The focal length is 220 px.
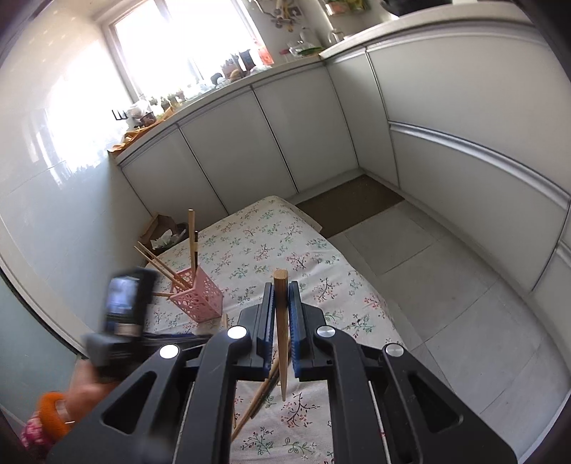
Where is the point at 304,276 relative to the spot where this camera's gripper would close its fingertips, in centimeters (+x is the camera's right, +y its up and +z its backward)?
(4.4, -4.3, -30.3)

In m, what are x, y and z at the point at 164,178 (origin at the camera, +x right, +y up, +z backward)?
(-0.608, 0.298, -1.002)

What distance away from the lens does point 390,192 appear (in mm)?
1030

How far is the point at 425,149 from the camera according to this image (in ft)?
1.93

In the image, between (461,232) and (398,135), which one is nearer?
(461,232)

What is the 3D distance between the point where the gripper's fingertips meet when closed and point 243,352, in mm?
61

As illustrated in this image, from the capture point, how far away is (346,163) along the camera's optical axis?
3.875 feet

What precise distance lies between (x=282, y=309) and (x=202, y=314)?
36.7 centimetres

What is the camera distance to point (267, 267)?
19.45 inches

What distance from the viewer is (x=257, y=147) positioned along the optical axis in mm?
1034

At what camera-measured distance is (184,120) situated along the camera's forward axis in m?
0.88

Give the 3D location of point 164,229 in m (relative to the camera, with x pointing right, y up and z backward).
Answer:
(-0.567, 0.034, -0.958)

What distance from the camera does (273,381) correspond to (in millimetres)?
278

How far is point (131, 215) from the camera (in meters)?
0.90

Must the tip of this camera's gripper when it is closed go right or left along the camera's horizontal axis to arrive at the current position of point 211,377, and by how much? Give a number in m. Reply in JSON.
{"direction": "left", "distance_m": 0.022}

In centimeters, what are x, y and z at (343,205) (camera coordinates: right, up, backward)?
(32.0, 16.0, -111.0)

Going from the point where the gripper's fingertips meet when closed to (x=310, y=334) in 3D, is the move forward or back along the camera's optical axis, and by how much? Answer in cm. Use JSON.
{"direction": "back", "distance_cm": 5.1}

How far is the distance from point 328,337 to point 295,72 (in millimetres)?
1150

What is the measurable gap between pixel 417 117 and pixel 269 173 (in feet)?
2.54

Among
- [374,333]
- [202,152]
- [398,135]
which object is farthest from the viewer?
[202,152]

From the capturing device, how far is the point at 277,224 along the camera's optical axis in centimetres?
60.9

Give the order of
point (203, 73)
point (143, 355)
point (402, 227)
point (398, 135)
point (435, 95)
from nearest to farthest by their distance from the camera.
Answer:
point (143, 355)
point (435, 95)
point (398, 135)
point (402, 227)
point (203, 73)

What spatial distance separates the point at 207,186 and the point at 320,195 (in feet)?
2.10

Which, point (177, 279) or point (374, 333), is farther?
point (177, 279)

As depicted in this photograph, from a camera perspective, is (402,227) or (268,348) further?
(402,227)

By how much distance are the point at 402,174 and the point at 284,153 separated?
1.930 ft

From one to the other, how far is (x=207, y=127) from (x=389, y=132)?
818mm
